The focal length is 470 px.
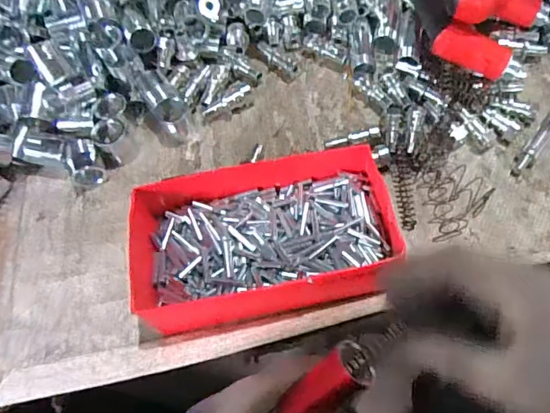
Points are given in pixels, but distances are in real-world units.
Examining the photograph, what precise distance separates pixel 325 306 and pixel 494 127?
229mm

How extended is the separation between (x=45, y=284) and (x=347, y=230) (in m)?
0.25

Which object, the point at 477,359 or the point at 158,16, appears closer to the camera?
the point at 477,359

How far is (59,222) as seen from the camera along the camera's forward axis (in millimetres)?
438

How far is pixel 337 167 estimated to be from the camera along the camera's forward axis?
393 millimetres

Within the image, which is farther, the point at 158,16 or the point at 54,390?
the point at 158,16

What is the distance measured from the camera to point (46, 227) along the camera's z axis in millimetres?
434

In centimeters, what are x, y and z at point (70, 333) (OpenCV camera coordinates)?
(-15.3, 9.7, 38.9)

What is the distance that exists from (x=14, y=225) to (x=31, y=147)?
0.07m

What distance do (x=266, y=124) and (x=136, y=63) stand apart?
5.11 inches

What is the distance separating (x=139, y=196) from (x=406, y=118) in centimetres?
24.2

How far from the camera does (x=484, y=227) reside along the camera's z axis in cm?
37.6

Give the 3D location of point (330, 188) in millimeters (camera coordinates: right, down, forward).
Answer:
(48, -16, 390)

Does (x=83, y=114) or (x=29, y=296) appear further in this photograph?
(x=83, y=114)

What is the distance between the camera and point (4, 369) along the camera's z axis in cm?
37.5

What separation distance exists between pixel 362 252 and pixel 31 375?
0.26 m

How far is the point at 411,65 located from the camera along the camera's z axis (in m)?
0.45

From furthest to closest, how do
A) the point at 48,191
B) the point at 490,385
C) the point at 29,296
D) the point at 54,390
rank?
the point at 48,191
the point at 29,296
the point at 54,390
the point at 490,385

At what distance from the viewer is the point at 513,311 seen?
0.700 feet

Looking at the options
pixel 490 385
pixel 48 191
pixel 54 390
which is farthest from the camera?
pixel 48 191

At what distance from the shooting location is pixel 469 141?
0.41 meters

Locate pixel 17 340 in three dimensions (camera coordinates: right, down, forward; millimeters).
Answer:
(-190, 101, 389)

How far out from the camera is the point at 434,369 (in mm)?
230
